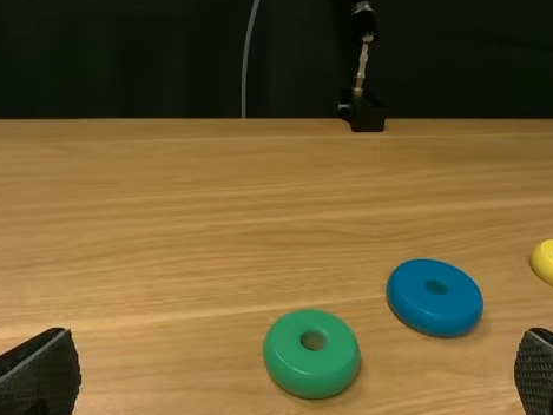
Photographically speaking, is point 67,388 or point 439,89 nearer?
point 67,388

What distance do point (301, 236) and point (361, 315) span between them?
0.099m

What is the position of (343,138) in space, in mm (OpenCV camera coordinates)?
(86, -88, 587)

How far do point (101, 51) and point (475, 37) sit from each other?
55.1cm

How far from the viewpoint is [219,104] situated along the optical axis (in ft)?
2.162

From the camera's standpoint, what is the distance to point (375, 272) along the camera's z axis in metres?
0.362

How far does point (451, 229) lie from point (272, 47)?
359 millimetres

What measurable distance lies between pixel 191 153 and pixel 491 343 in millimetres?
351

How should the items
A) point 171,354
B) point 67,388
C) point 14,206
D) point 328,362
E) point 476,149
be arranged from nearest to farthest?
point 67,388 < point 328,362 < point 171,354 < point 14,206 < point 476,149

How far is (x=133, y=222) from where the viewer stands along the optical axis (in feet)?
1.297

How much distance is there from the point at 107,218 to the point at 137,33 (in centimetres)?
30.9

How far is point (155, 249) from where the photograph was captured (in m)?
0.367

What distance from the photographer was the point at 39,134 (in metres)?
0.524

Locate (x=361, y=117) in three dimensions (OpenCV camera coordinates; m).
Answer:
(0.112, -0.119, 0.602)

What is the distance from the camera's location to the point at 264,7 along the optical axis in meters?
0.605

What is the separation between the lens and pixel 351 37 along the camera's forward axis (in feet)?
2.103

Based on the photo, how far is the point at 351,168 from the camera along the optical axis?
0.515 m

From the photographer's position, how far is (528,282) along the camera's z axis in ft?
1.203

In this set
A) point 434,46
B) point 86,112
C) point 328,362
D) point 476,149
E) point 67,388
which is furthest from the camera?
point 434,46

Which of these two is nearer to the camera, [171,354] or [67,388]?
[67,388]

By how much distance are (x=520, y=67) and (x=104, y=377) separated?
0.764 m

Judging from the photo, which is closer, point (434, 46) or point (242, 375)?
point (242, 375)

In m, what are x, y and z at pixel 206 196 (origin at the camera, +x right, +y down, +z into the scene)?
(-0.066, -0.011, 0.441)
